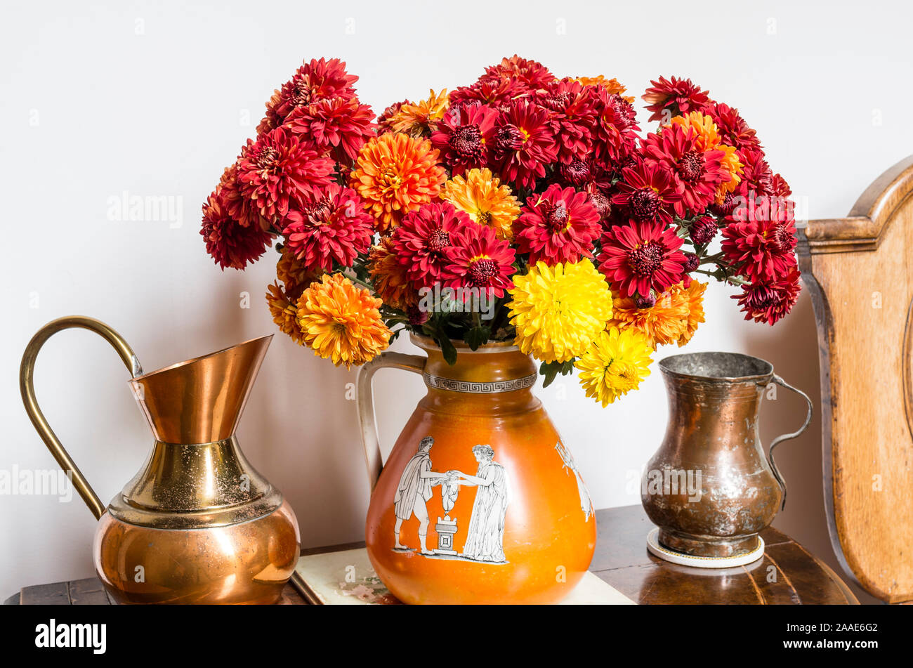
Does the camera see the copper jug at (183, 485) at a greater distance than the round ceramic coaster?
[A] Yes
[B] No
[B] No

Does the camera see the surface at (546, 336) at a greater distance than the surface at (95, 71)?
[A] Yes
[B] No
[B] No

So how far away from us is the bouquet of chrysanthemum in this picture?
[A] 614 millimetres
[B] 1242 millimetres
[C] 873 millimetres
[C] 873 millimetres

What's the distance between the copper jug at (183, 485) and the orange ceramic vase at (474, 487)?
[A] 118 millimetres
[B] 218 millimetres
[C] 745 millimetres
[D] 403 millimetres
[B] 218 millimetres

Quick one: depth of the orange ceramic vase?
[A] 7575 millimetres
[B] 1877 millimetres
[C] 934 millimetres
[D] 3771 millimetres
[C] 934 millimetres

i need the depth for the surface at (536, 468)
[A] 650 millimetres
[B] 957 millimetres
[B] 957 millimetres

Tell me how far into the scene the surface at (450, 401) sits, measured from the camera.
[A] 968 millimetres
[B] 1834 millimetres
[A] 968 millimetres

